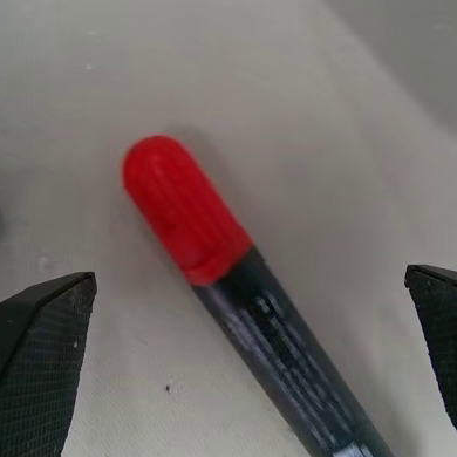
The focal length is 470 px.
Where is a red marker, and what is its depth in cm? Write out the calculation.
Pixel: (188, 212)
Edge pixels: (242, 359), (301, 318)
Size in pixels = √((301 - 242)² + (359 - 318)²) = 72 px
Actual size ≈ 1.7 cm
Distance = focal length × actual size / size in pixels = 470 × 1.7 / 72 = 11.1 cm
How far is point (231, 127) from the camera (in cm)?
12.4
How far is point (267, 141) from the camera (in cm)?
12.7
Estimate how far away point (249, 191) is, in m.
0.125
